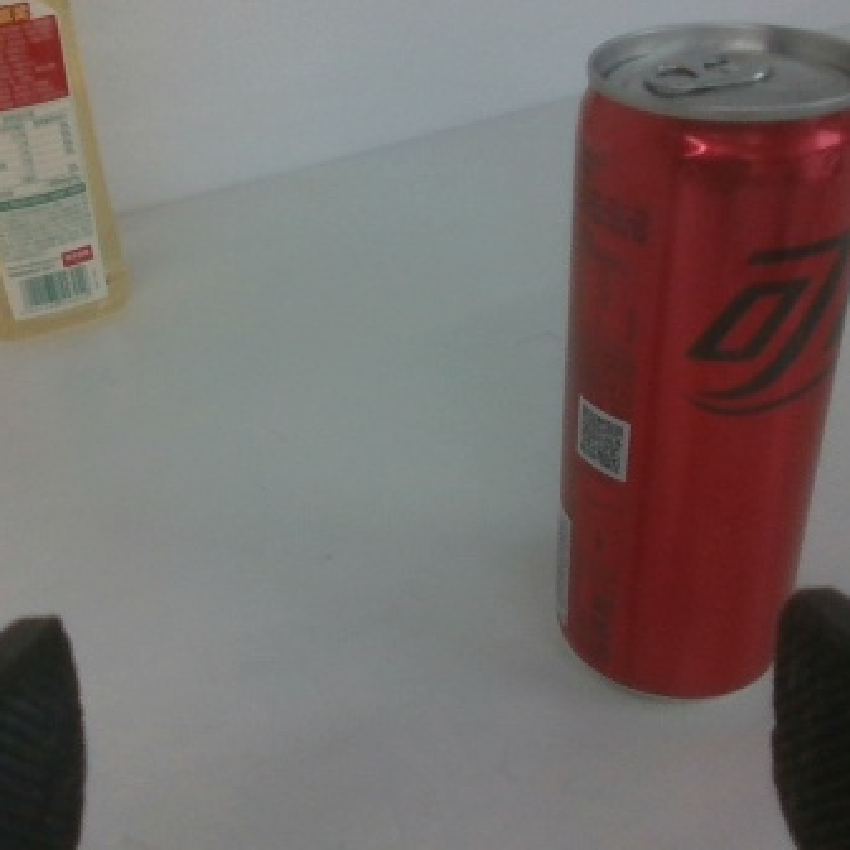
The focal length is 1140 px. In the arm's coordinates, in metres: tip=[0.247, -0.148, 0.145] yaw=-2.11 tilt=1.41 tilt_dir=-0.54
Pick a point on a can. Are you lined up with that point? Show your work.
Can: pixel (699, 349)
Spot straight below the gripper: below the picture
Error right in the picture: about 0.054 m
Error up in the picture: about 0.105 m
Picture right, in the arm's axes = (cos(yaw), sin(yaw)) = (cos(-2.11), sin(-2.11)) = (-0.513, -0.858)
Picture up, in the arm's axes = (-sin(yaw), cos(yaw)) = (0.858, -0.513)
Move = error right * picture right + error up * picture up = 0.054 * (-0.513, -0.858) + 0.105 * (0.858, -0.513) = (0.062, -0.100) m
Target = tip + move = (0.247, -0.148) + (0.062, -0.100) = (0.309, -0.248) m
Distance to move = sqrt(0.062^2 + (-0.100)^2) = 0.118 m
Lined up (within 0.02 m)? 0.118 >= 0.02, so no
